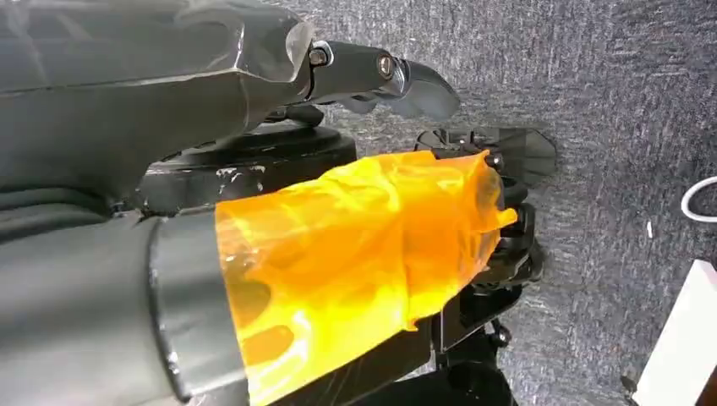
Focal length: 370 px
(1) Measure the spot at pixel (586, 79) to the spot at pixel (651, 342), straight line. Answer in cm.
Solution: 37.8 centimetres
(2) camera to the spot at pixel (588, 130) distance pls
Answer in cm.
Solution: 47.2 centimetres
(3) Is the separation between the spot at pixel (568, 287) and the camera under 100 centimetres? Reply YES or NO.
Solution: YES
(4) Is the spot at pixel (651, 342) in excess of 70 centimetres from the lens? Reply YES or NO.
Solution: NO
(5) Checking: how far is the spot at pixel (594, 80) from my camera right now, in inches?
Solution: 17.8 inches
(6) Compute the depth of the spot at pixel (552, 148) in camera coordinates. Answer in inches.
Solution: 19.4 inches
